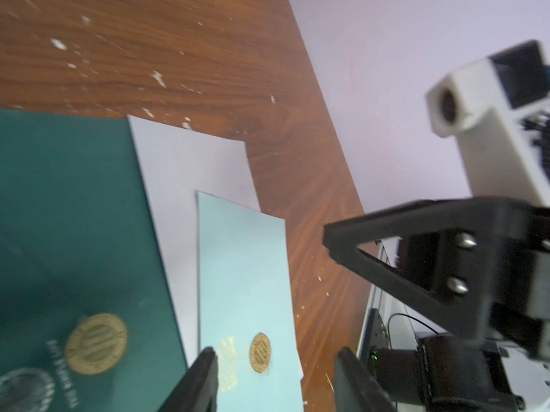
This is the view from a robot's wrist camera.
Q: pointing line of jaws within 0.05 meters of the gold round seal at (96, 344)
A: nope
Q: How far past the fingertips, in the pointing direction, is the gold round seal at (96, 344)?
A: 1.2 centimeters
